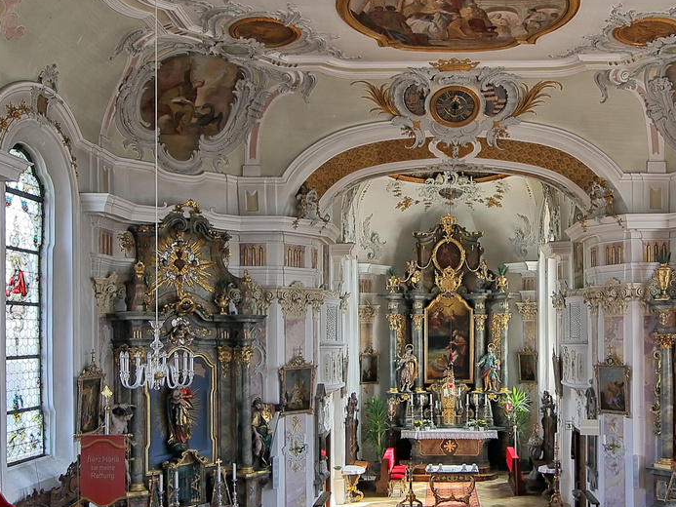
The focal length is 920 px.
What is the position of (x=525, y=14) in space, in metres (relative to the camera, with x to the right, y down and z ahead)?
(2.84, -3.63, 13.60)

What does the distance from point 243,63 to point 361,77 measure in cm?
215

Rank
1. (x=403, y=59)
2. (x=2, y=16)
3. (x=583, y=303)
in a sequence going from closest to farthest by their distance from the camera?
(x=2, y=16) → (x=403, y=59) → (x=583, y=303)

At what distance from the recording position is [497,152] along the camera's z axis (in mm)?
18334

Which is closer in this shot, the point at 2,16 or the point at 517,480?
the point at 2,16

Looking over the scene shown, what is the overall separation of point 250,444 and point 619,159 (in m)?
8.90

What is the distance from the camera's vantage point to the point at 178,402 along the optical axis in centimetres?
1637

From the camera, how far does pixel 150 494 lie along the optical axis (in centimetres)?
1589

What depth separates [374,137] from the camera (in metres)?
18.2

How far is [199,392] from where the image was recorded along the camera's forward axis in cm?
1704

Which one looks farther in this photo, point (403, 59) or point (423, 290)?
point (423, 290)

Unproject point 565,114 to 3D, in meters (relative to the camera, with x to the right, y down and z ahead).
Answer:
(4.38, -2.68, 17.24)

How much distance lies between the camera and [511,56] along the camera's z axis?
15.7 metres

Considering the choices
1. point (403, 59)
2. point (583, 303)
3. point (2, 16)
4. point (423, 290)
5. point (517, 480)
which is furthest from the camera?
point (423, 290)

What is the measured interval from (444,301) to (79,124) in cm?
1639

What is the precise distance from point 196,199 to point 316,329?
3.86 m

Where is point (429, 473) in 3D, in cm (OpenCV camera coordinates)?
(226, 534, 2232)

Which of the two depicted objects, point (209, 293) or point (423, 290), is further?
point (423, 290)

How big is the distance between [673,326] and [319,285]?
7.21 metres

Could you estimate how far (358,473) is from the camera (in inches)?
963

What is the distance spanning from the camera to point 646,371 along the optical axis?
17.2 m

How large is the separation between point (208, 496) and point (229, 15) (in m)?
8.41

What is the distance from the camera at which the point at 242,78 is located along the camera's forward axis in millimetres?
16876
